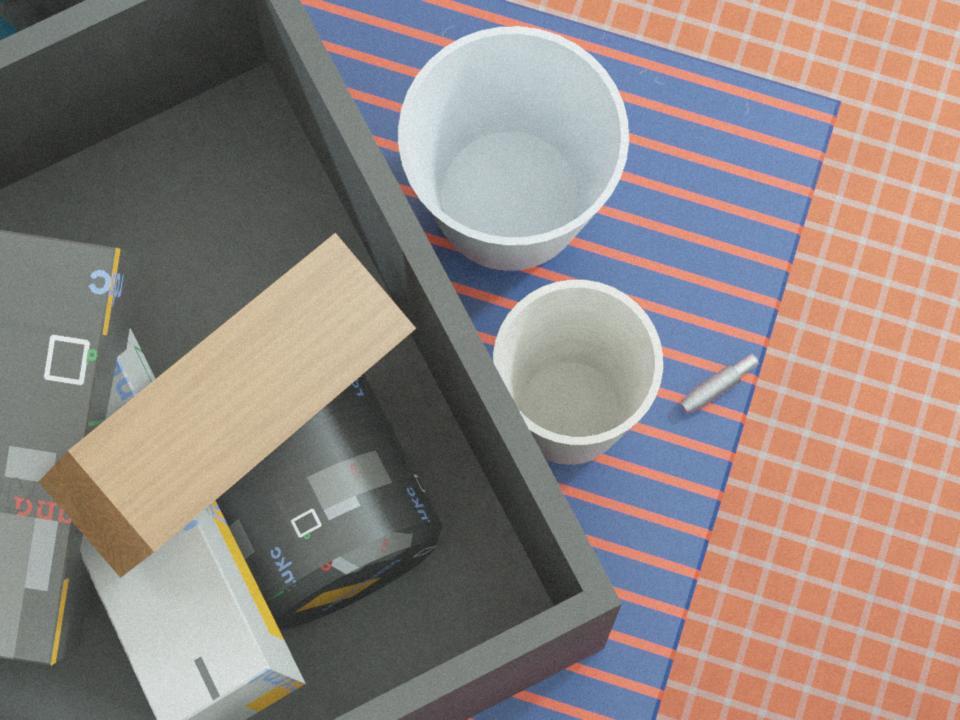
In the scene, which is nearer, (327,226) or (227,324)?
(227,324)

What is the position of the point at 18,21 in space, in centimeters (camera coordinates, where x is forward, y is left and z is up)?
(105.3, 19.1, 14.0)

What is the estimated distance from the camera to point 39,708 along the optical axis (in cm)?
102.9

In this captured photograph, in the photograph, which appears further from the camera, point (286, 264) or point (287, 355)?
point (286, 264)

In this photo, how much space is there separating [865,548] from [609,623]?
0.824 meters

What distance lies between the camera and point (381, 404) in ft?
3.481

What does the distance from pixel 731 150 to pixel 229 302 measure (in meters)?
0.224

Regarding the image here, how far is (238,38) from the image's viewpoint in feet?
3.473

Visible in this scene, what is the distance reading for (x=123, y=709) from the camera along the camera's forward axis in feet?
3.377

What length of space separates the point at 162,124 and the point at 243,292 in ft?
0.272

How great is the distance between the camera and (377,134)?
109.3 cm

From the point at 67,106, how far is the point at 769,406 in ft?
2.764

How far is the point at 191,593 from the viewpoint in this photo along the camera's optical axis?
3.058ft

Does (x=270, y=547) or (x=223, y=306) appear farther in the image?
(x=223, y=306)

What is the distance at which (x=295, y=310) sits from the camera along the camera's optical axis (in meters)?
0.926

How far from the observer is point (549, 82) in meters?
1.046

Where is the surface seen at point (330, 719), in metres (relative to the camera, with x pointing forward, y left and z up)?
(1.029, 0.060, -0.145)
